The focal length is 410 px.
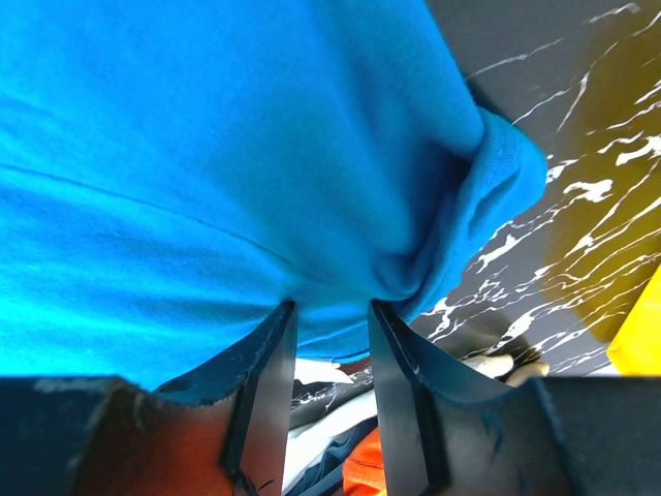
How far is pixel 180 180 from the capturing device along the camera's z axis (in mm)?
101

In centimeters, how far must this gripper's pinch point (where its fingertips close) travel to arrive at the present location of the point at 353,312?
1.1

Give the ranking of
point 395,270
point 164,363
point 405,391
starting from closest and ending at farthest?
point 405,391 → point 395,270 → point 164,363

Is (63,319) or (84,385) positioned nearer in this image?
(84,385)

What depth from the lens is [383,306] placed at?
5.06 inches

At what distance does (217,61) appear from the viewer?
0.082 metres

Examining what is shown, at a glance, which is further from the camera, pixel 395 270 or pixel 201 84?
pixel 395 270

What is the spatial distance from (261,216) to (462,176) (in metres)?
0.059

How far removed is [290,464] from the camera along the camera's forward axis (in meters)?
0.271

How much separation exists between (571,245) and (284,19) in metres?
0.150

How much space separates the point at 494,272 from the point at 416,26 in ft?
0.380

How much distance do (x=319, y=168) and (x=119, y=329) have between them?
91 mm

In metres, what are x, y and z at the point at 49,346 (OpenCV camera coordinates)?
(-0.100, 0.033, 0.140)

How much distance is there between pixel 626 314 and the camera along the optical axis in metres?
0.253

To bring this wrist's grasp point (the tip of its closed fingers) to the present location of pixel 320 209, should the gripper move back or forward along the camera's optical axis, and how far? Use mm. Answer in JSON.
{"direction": "back", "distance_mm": 33}

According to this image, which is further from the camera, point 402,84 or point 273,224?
point 273,224

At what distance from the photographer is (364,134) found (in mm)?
102

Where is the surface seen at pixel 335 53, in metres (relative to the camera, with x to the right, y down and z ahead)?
(0.000, -0.043, 0.086)

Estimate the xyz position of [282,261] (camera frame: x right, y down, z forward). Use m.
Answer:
(-0.017, 0.003, 0.130)

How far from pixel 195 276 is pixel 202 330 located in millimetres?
28

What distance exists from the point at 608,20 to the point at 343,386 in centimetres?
19.9

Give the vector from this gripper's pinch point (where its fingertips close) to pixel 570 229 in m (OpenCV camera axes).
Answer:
(0.096, -0.028, 0.011)

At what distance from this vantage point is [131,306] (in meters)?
0.128

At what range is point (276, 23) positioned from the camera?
7.9cm

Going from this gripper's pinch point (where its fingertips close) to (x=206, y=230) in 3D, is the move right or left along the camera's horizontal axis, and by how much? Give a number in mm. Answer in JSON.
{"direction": "left", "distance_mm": 35}

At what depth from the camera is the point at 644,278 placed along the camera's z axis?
21.6 cm

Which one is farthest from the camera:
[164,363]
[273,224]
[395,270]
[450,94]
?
[164,363]
